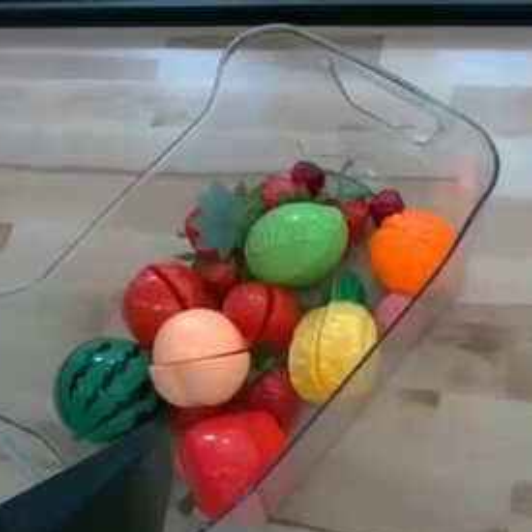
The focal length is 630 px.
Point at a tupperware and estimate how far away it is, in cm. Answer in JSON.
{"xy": [304, 97], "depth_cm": 45.3}
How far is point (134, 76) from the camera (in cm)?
48.7
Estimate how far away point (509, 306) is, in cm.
37.5
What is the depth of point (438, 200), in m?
0.407
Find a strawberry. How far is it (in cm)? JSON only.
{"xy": [308, 175], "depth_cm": 40.3}
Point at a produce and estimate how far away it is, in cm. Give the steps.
Pixel: (295, 240)
Edge pixels: (244, 245), (345, 245)
Apparent size = 345 − 244 = 101 px
Physical size ≈ 5.9 cm
Distance from the camera = focal length × physical size ÷ apparent size = 630 × 5.9 ÷ 101 = 36.8 cm
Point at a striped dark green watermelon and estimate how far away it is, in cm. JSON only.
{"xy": [105, 397], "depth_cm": 33.6}
